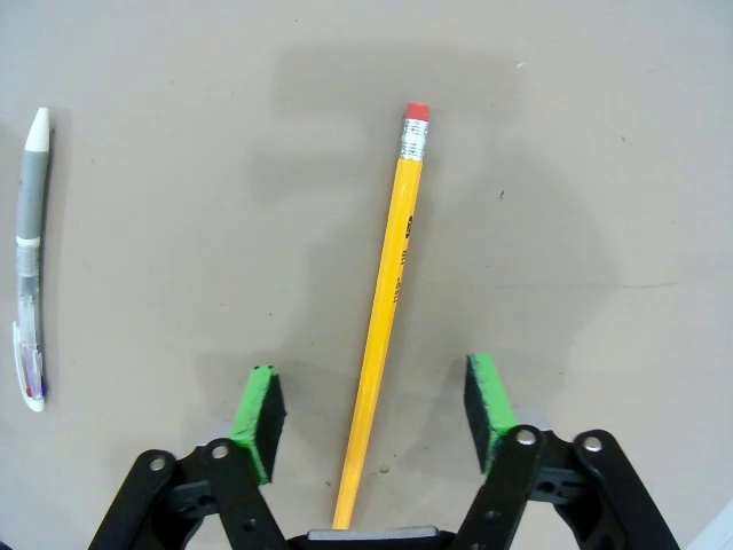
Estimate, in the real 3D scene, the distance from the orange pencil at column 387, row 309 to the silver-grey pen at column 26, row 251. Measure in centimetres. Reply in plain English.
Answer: The real-world distance between the orange pencil at column 387, row 309 and the silver-grey pen at column 26, row 251 is approximately 14.5cm.
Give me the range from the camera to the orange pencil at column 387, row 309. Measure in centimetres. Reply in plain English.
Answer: The camera is separated from the orange pencil at column 387, row 309 by 13.7cm.
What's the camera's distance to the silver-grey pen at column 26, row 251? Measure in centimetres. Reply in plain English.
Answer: In this image, the depth of the silver-grey pen at column 26, row 251 is roughly 12.6cm.
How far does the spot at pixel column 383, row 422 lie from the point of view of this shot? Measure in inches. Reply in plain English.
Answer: The spot at pixel column 383, row 422 sits 6.3in from the camera.
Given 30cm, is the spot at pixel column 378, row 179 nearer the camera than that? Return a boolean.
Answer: true
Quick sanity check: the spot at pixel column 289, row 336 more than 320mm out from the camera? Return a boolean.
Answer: false
